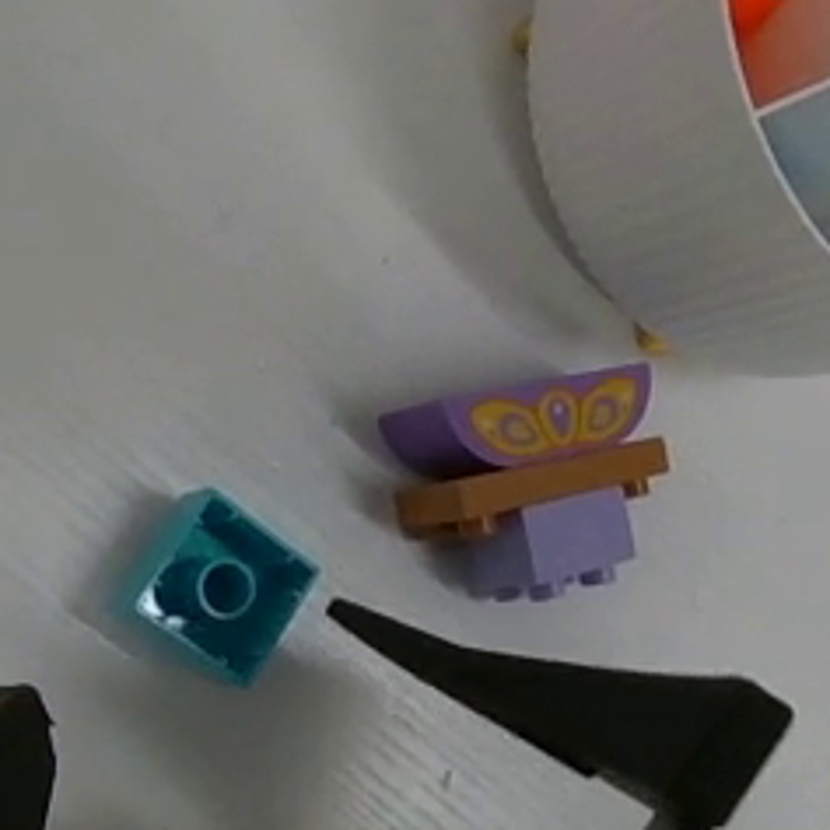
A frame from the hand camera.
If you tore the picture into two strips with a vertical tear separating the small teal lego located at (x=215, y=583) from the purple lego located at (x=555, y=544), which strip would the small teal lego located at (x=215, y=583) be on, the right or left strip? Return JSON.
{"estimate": "left"}
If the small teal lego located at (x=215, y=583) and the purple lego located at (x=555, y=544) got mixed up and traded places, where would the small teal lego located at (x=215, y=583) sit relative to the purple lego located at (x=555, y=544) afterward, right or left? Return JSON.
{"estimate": "right"}
